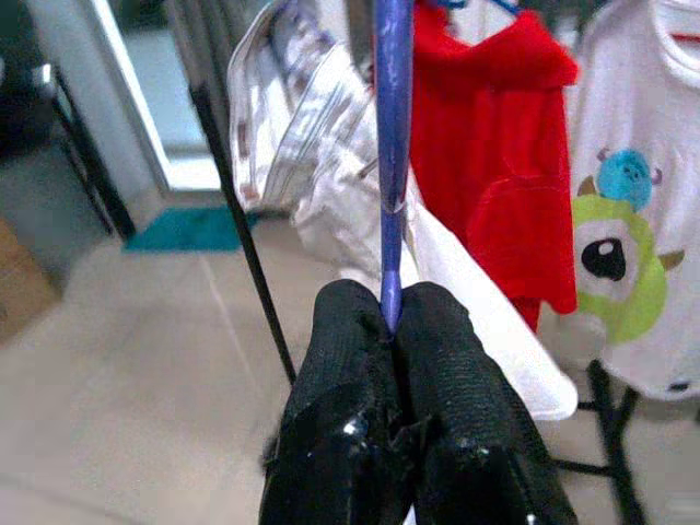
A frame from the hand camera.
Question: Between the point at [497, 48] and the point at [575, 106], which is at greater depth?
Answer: The point at [575, 106]

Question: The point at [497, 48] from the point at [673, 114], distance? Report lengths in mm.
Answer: 257 millimetres

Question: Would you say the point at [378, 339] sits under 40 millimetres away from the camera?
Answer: Nope

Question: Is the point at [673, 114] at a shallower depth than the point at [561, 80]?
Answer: Nope

